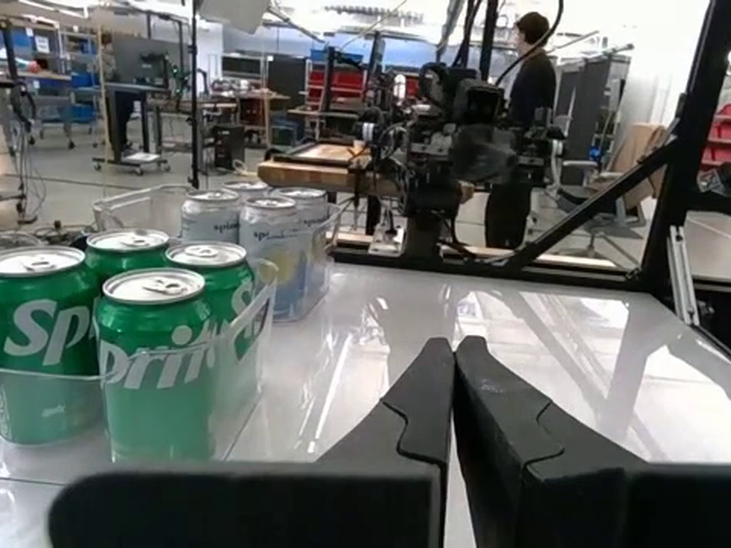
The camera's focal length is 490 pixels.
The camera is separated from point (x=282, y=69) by 505.6 cm.
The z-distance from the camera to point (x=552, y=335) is 56.6 cm.
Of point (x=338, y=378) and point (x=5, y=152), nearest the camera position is point (x=338, y=378).
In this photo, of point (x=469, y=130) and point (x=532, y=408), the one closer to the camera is point (x=532, y=408).
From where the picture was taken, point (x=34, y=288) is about 31.3 cm away.
